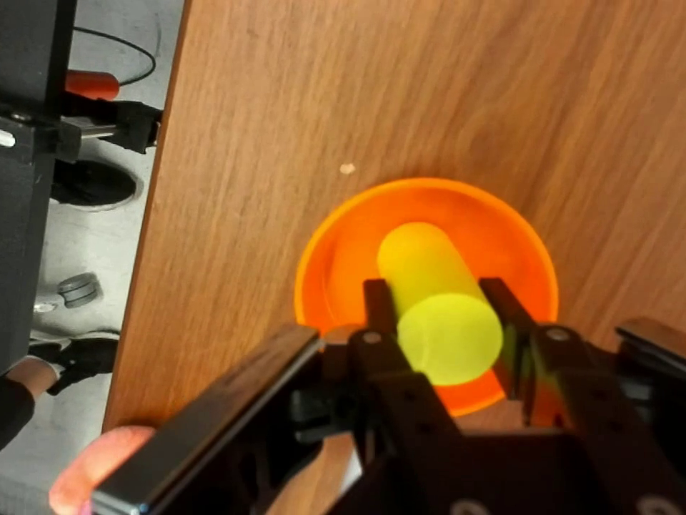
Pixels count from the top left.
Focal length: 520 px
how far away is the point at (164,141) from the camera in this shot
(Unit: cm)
About 21 centimetres

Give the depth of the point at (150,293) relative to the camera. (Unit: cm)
About 23 centimetres

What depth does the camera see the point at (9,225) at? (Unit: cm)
About 28 centimetres

